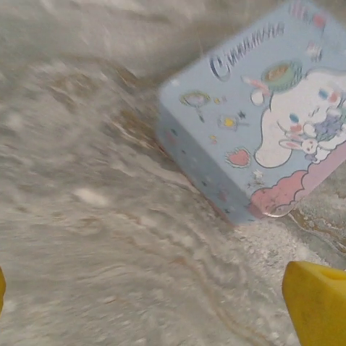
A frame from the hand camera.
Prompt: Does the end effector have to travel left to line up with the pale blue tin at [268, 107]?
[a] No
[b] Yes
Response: [a]

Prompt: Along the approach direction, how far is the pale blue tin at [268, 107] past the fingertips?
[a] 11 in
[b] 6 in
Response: [b]

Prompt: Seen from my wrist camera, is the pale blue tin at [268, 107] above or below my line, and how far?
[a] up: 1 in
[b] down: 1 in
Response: [a]

